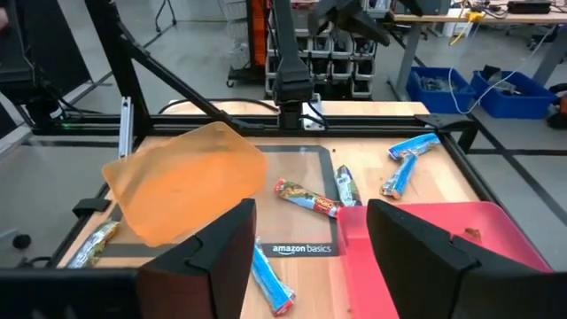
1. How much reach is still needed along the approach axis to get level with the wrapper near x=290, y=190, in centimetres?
Looks like 38.2 cm.
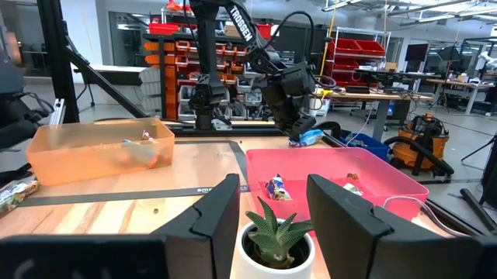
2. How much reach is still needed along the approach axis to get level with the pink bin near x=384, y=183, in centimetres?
Looks like 32.5 cm.
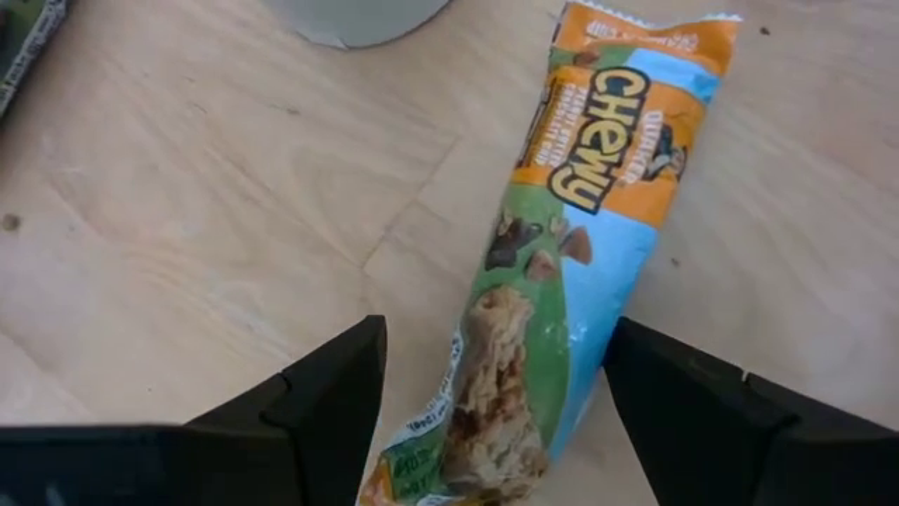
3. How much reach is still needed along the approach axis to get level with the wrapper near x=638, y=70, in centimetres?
Looks like 1.1 cm.
